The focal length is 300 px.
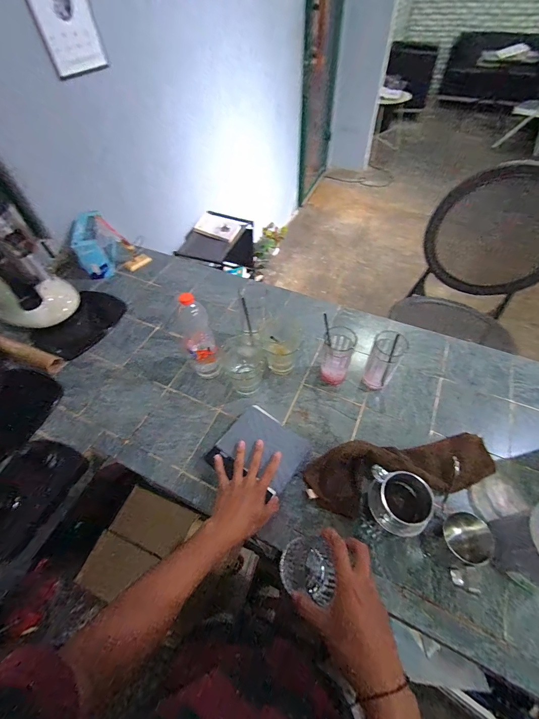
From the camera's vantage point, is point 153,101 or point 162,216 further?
point 162,216

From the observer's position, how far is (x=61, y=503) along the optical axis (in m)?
0.632

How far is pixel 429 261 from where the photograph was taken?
3.828 ft

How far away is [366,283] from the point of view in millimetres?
2505

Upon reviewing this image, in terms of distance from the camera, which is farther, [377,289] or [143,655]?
[377,289]

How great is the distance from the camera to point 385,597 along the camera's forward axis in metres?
0.494

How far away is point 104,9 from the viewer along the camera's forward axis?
3.174 ft

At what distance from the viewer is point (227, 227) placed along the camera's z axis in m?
1.615

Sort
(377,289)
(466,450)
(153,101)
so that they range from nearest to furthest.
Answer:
(466,450), (153,101), (377,289)

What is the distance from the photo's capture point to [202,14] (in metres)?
1.380

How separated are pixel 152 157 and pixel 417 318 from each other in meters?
1.491

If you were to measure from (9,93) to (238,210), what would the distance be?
1.512 metres

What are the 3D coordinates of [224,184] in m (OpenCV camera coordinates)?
(-0.305, -1.182, 2.016)

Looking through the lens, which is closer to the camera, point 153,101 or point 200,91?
point 153,101

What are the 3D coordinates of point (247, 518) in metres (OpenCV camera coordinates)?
(-0.038, 0.270, 0.507)

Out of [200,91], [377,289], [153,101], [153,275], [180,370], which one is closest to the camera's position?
[180,370]

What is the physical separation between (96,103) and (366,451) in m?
1.470

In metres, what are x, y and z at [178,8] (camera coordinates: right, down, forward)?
(-0.382, -1.470, 1.254)

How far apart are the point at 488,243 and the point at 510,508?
911 mm

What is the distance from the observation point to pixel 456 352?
0.772m

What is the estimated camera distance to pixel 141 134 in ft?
4.442

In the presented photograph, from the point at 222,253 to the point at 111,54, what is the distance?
0.792 meters

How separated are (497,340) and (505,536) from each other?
0.884 metres
